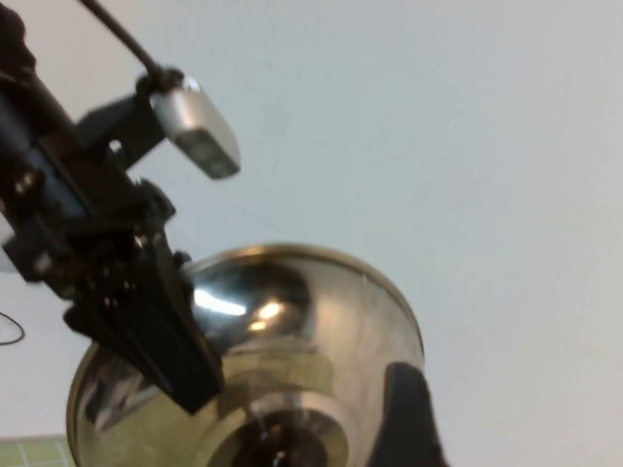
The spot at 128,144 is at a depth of 284 millimetres.
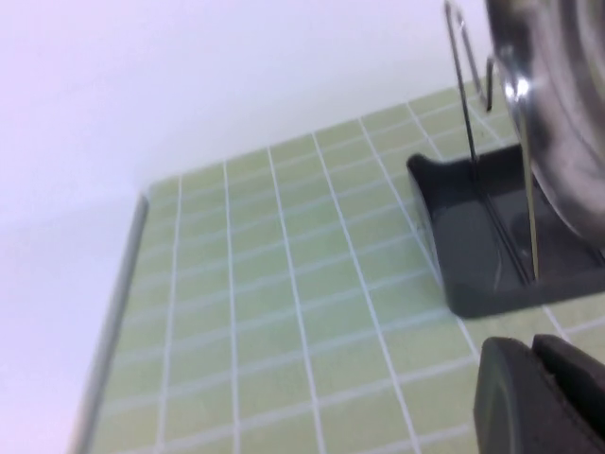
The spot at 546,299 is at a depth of 352 millimetres.
